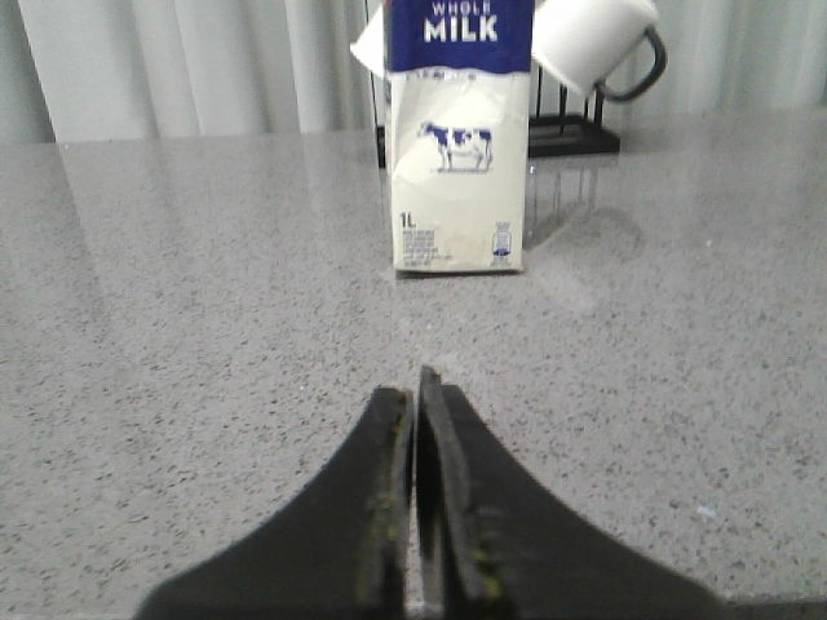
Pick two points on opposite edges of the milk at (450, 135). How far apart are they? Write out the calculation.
Real size ≈ 7.1 cm
Edge pixels: (388, 135), (526, 135)
Size in pixels = 526 - 388 = 138 px
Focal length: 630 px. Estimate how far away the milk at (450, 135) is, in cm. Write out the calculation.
Depth = focal length · real size / size in pixels = 630 · 7.1 / 138 = 32.4 cm
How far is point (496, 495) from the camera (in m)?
0.08
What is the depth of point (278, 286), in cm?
36.3
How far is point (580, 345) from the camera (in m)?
0.29
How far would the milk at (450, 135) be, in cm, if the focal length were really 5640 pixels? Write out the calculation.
Depth = focal length · real size / size in pixels = 5640 · 7.1 / 138 = 290.2 cm
